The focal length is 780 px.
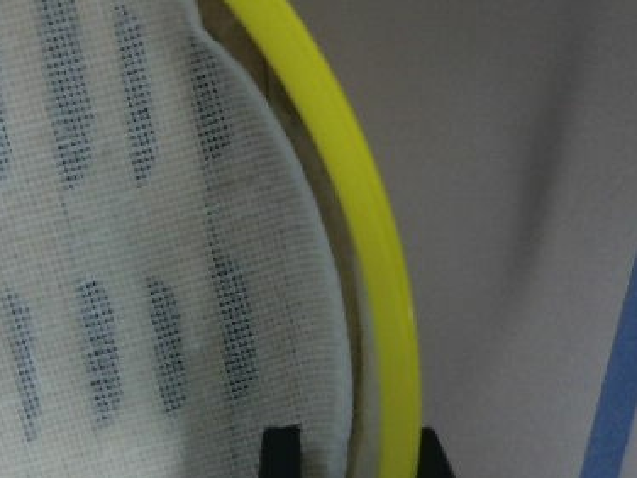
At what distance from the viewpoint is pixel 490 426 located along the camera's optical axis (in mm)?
193

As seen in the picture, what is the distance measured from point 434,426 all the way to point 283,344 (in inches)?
2.19

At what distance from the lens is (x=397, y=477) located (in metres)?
0.14

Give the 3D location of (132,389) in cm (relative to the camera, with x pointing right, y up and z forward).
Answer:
(-3.7, -3.0, 15.9)

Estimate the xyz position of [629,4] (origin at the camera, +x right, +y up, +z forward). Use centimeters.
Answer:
(7.0, 5.3, 17.6)

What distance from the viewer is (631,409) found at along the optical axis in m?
0.20

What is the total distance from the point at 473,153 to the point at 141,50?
7.9 centimetres

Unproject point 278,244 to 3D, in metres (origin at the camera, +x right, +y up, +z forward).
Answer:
(-0.008, -0.001, 0.151)

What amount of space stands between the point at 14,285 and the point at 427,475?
0.09 meters

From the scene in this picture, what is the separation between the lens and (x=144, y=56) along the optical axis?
0.14 metres

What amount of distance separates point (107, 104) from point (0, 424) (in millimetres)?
69

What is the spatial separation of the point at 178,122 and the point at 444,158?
2.52 inches

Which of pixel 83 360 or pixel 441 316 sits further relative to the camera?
pixel 441 316

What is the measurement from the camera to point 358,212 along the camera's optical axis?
128mm

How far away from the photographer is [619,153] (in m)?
0.18

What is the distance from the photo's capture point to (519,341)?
0.622 feet

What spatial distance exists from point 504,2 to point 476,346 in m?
0.08

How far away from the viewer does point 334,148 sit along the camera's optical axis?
0.12 m

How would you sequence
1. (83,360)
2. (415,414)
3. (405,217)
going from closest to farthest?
1. (415,414)
2. (83,360)
3. (405,217)

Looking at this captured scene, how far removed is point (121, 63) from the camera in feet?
0.47

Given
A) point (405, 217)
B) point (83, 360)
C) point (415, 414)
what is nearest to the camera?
point (415, 414)

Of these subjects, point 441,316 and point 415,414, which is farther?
point 441,316
